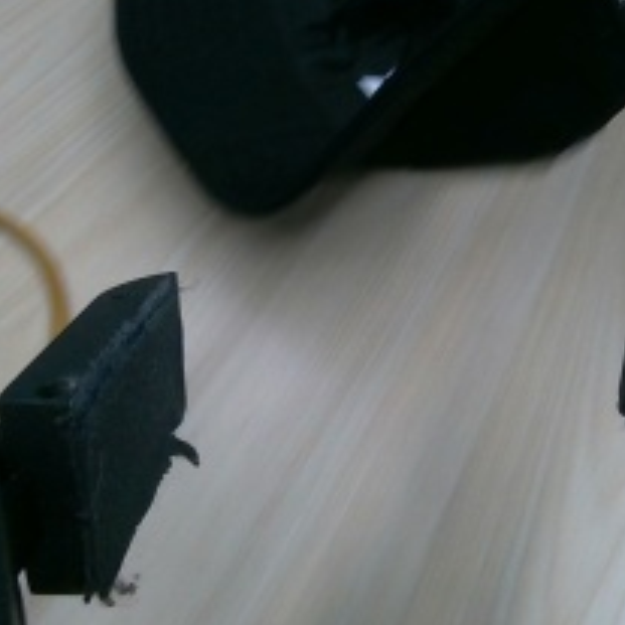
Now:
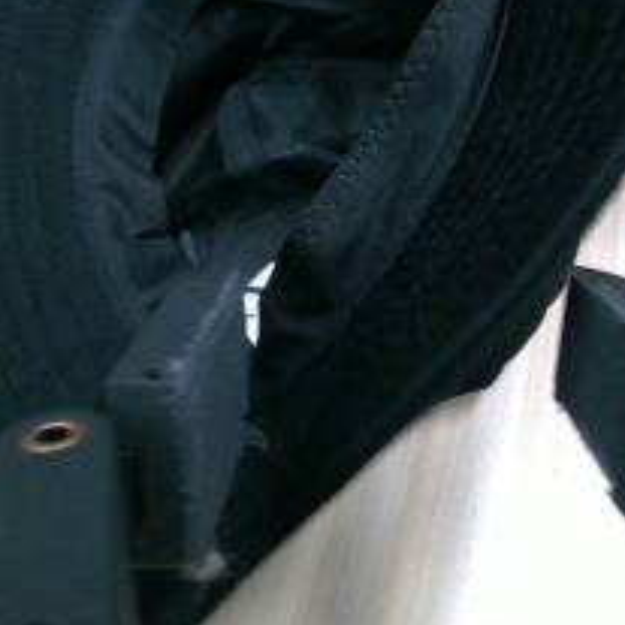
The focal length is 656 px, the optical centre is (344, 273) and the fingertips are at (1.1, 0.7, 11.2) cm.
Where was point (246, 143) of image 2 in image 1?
out of view
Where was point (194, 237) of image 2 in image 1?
[347, 37]
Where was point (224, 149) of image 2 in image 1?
out of view
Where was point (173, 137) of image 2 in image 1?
out of view
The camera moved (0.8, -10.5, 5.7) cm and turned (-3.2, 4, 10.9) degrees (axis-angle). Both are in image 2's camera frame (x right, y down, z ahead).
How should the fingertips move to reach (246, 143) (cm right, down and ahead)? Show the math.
Same point in image 1: out of view, so can't triangulate
Depth by eye: about 23.9 cm
Right of the camera = (x - centre x) * depth / focal length = (246 - 344) * 23.9 / 656 = -3.6 cm
Down from the camera = (y - centre y) * depth / focal length = (143 - 273) * 23.9 / 656 = -4.7 cm
Offset = (right, down, depth) - fingertips = (-3.6, -4.7, 23.9) - (1.1, 0.7, 11.2) = (-4.7, -5.4, 12.7) cm
Between the fingers? no
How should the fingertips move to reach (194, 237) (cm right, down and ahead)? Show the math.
Same point in image 1: (347, 37)
Lens distortion: small
Corrected for the turn = (347, 37) rotated by (3.2, -4, -10.9) degrees = (251, 2)
Shift in y = 2 - 237 = -235 px
Pixels from centre = 2 - 273 = -271 px
Depth = (focal length * move down - pixels from centre * move ahead) / shift = (656 * (-10.5) - (-271) * 5.7) / (-235) = (-6888 - (-1544.7)) / (-235) = -5343.3 / (-235) = 22.7 cm
Right of the camera = (x - centre x) * depth / focal length = (194 - 344) * 22.7 / 656 = -5.2 cm
Down from the camera = (y - centre y) * depth / focal length = (237 - 273) * 22.7 / 656 = -1.2 cm
Offset = (right, down, depth) - fingertips = (-5.2, -1.2, 22.7) - (1.1, 0.7, 11.2) = (-6.3, -1.9, 11.5) cm
Between the fingers? no
